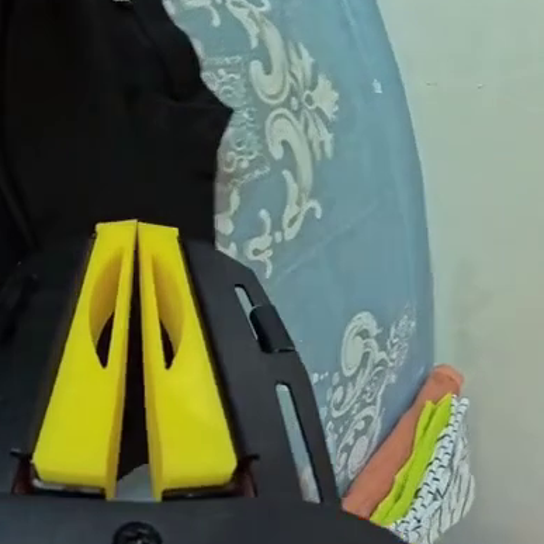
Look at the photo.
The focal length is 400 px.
**Question:** Give a pixel on the blue patterned bedspread, and its distance along the optical axis in centimeters.
**Answer:** [301, 115], 51.6 cm

**Question:** Point [359, 453] — depth (centimeters)? Just the number.
**Answer:** 69.3

